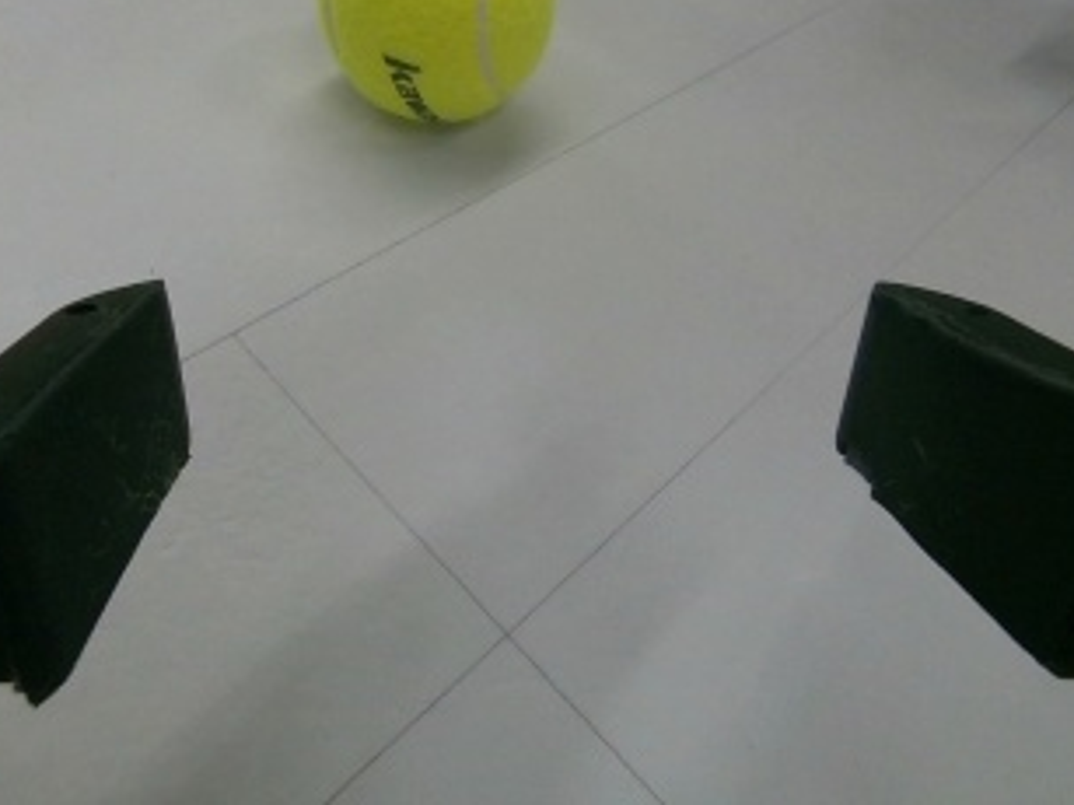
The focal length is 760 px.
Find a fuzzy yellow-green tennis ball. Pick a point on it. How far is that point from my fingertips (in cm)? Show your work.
Where the fingertips would meet: pixel (498, 352), depth ≈ 10.8 cm
Fuzzy yellow-green tennis ball: pixel (435, 26), depth ≈ 18.9 cm
Ahead = object depth - fingertip depth = 18.9 - 10.8 = 8.1 cm
Right of the fingertips ≈ -1.2 cm
Down from the fingertips ≈ -8.5 cm
Straight-line distance = √(ahead² + right² + down²) = √(8.1² + (-1.2)² + (-8.5)²) = 11.8 cm
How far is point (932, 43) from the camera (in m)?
0.303
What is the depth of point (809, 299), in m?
0.207
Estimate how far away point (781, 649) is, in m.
0.147
